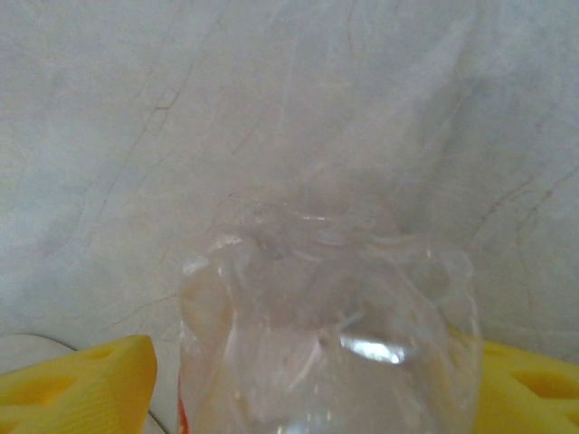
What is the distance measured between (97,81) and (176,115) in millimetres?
39

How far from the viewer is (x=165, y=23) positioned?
0.366 feet

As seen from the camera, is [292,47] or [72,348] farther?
[72,348]

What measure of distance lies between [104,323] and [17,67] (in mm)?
116

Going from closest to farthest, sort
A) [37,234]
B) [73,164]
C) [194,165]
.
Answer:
[194,165], [73,164], [37,234]

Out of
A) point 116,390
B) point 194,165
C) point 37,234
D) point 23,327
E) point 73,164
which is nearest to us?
point 116,390

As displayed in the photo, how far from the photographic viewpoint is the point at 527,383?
6.9 centimetres

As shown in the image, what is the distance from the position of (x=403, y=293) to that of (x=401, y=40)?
0.061m

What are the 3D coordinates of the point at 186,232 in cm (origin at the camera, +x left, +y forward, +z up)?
(3.5, 12.7, -0.5)

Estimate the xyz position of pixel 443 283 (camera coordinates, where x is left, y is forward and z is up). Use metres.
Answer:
(-0.040, 0.090, -0.017)

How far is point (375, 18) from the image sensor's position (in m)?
0.085

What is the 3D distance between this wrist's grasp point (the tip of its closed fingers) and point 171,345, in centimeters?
7.2

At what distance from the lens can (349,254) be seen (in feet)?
0.307

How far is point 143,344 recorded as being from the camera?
8.6cm

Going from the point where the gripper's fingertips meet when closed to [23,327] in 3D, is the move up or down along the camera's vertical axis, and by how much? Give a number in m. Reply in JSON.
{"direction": "down", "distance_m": 0.025}

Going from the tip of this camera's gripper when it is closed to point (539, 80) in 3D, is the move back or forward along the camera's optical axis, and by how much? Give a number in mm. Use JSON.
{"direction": "back", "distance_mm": 19}

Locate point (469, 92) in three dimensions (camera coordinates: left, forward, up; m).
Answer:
(-0.042, 0.080, 0.029)

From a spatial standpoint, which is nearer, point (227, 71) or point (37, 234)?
point (227, 71)

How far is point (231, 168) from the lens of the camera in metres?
0.113

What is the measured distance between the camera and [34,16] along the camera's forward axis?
0.137 m

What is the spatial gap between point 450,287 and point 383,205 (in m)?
0.027

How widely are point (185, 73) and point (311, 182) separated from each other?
54mm

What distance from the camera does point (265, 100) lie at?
0.102 m

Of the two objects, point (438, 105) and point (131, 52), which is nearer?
point (438, 105)

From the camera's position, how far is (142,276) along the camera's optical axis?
14.2 centimetres

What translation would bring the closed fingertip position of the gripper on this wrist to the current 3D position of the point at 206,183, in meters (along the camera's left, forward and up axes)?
(0.028, 0.025, 0.047)

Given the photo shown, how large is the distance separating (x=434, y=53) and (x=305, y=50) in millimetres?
33
